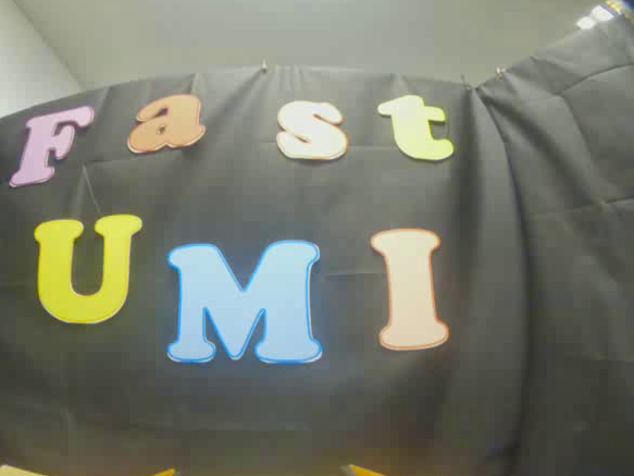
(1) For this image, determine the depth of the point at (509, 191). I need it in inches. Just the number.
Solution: 35.1
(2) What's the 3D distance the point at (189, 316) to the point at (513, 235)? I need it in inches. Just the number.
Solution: 32.3
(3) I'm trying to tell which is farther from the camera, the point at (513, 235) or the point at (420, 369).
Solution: point at (513, 235)
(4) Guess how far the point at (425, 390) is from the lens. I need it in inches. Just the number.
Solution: 27.3
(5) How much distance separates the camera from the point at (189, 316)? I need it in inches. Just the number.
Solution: 27.0
